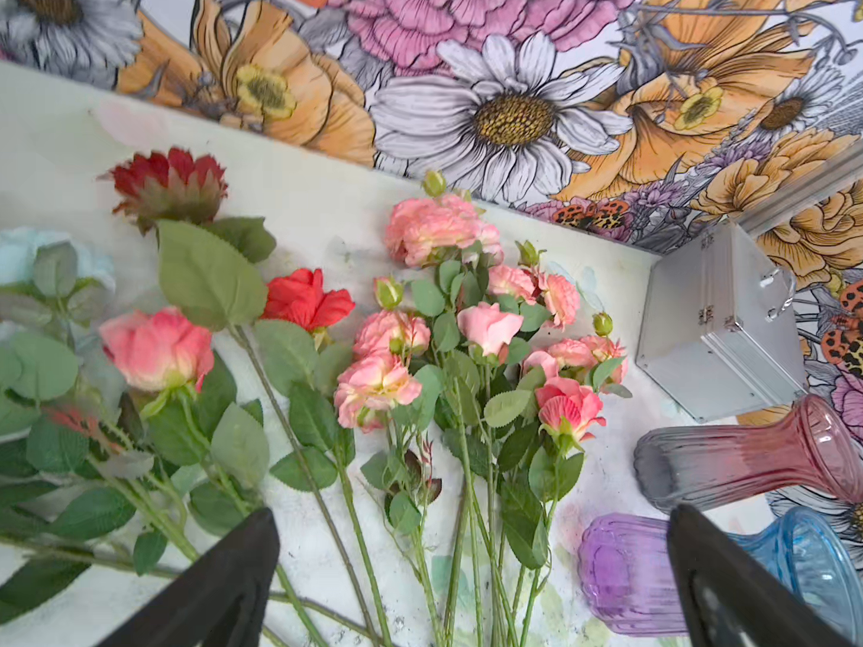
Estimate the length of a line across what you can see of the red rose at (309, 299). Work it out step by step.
True span ≈ 5.3 cm
Edge pixels: (302, 326), (318, 269)
Span in the image = √((318 - 302)² + (326 - 269)²) = 59 px
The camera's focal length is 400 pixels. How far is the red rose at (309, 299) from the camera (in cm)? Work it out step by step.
Depth = focal length × true span / span in the image = 400 × 5.3 / 59 = 35.9 cm
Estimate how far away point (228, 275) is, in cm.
32.1
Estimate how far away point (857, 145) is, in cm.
65.0
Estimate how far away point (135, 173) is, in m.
0.30
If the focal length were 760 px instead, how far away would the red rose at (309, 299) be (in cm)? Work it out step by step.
Depth = focal length × true span / span in the image = 760 × 5.3 / 59 = 68.3 cm
